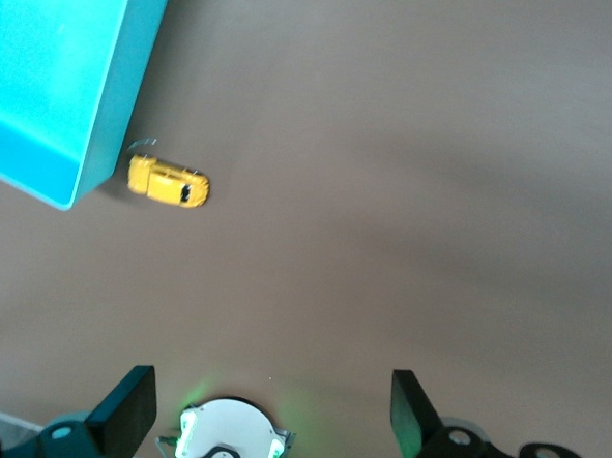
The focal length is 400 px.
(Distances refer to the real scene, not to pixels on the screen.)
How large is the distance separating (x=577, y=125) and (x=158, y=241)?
56.0 cm

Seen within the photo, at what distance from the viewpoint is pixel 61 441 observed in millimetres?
100

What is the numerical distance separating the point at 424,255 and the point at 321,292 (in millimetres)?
153

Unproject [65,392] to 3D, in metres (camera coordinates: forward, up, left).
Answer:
(0.704, -0.296, 0.434)

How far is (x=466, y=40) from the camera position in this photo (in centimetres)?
45.5

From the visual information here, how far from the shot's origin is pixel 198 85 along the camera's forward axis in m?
0.50

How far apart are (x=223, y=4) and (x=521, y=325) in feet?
1.89

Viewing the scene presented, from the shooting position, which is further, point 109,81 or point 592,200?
point 592,200

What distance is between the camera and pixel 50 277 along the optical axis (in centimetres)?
62.0

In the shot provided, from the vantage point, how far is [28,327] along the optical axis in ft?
2.17

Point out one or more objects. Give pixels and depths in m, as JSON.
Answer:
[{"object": "bin", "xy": [48, 82], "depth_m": 0.514}, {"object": "car", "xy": [170, 183], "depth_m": 0.515}]

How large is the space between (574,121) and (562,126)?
1.3 centimetres

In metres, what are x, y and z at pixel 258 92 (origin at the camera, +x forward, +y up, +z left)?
(0.495, 0.167, 0.059)

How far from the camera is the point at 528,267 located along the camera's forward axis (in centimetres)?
54.1

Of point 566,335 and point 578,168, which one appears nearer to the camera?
point 578,168

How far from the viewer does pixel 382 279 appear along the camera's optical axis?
567 mm

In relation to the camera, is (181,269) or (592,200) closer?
(592,200)

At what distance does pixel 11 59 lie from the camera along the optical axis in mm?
508
